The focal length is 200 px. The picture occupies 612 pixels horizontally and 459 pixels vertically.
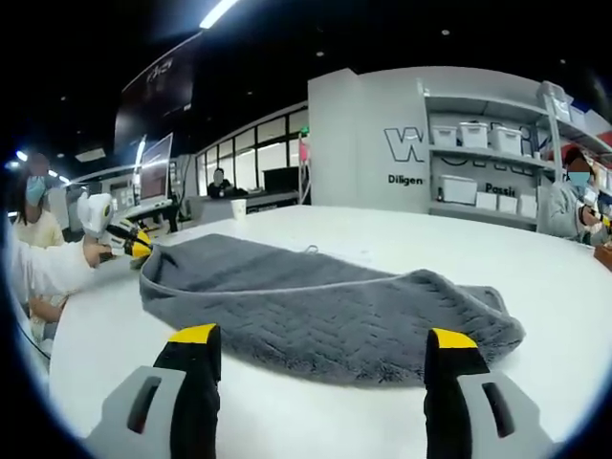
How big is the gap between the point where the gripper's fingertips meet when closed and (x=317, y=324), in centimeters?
6.7

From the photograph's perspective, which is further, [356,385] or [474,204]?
[474,204]

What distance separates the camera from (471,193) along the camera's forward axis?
1591 mm

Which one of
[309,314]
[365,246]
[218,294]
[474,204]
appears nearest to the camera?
[309,314]

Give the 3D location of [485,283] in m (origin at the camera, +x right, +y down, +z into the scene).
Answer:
(0.271, 0.073, 0.237)

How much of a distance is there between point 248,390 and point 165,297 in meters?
0.196

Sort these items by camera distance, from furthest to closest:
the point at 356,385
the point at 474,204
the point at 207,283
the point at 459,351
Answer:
the point at 474,204, the point at 207,283, the point at 356,385, the point at 459,351

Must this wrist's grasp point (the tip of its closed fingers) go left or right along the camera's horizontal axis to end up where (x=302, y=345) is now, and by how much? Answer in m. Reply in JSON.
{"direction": "left", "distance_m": 0.024}

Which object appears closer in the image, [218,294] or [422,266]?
[218,294]

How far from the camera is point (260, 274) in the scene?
0.309m

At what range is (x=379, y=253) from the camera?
397mm

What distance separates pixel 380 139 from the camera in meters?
2.348

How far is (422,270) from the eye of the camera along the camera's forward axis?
0.821ft

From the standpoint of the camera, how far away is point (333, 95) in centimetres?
238.6

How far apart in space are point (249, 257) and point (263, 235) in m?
0.193

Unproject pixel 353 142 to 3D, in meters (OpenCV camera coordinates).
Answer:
(0.487, -1.304, 2.482)

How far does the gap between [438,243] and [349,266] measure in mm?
276

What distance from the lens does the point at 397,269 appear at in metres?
0.324

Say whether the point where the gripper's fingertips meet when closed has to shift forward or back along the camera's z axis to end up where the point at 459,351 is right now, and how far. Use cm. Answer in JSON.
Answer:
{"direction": "back", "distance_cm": 5.8}

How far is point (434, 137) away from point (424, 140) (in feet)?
1.628

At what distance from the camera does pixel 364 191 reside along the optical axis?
104.86 inches

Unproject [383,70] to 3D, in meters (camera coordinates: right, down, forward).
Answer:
(0.928, -2.346, 1.970)

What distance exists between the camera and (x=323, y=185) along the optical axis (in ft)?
9.503

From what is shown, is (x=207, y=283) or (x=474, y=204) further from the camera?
(x=474, y=204)

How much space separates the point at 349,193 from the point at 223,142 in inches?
181.52

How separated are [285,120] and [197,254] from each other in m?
4.188

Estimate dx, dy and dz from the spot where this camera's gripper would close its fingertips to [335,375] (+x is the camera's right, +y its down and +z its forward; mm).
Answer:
(2, 50, 2)
